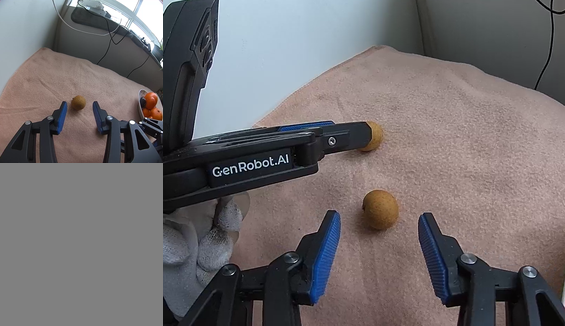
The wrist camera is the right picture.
Between point [506, 257] and point [267, 98], how far is it?
A. 20.3 cm B. 31.1 cm
B.
Estimate the distance from the camera to point [506, 257].
A. 10.5 cm B. 23.2 cm C. 15.6 cm
A.
what is distance of point [267, 98] to the camera
A. 17.9 cm B. 26.4 cm C. 12.2 cm
B.
Need the farther of point [287, 117] and point [511, 244] from the camera.
A. point [511, 244] B. point [287, 117]
B.
Does the gap between the lens and point [460, 254] exceed 18 cm?
A. Yes B. No
B.
